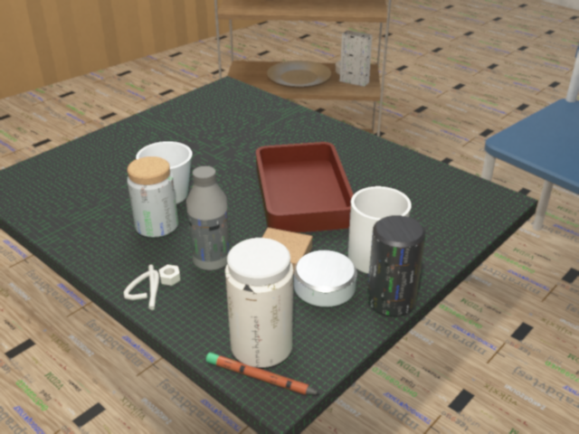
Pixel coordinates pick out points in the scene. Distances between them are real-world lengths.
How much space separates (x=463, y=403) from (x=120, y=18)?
2.450 m

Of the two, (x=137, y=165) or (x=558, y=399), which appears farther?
(x=558, y=399)

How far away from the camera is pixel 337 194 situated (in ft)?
3.662

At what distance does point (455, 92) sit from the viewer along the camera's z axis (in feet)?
10.030

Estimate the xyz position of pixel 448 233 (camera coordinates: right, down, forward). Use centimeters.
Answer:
(24.4, 2.6, 103.4)

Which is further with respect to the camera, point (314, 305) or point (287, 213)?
point (287, 213)

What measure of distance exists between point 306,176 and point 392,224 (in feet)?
1.119

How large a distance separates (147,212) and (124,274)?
98 millimetres

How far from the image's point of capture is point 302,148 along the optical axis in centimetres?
119.0

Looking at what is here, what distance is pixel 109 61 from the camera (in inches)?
129.06

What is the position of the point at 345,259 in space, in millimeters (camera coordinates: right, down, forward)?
(77, 59, 926)

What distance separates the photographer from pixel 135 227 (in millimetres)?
1034

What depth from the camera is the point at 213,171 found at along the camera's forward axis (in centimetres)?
90.2

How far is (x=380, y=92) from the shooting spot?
236.9 centimetres

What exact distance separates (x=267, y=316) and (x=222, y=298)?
0.168 meters

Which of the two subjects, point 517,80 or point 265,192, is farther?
point 517,80

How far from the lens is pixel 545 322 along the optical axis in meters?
1.857
